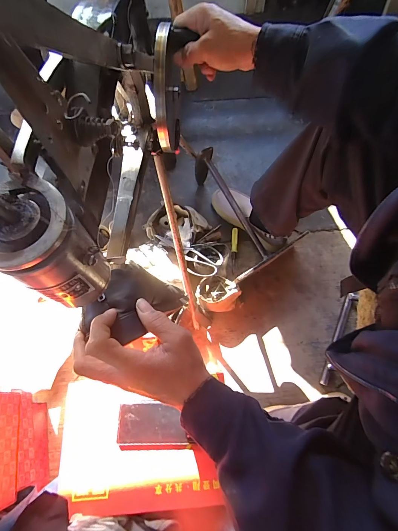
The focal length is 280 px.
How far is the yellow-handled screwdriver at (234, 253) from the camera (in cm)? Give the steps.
Edge pixels: (235, 227), (232, 272)
Actual size parallel to the image plane ~ 13.2 cm
Apparent size = sqrt((235 - 232)**2 + (272 - 227)**2) = 45 px
Depth = focal length * actual size / apparent size = 280 * 13.2 / 45 = 82.1 cm
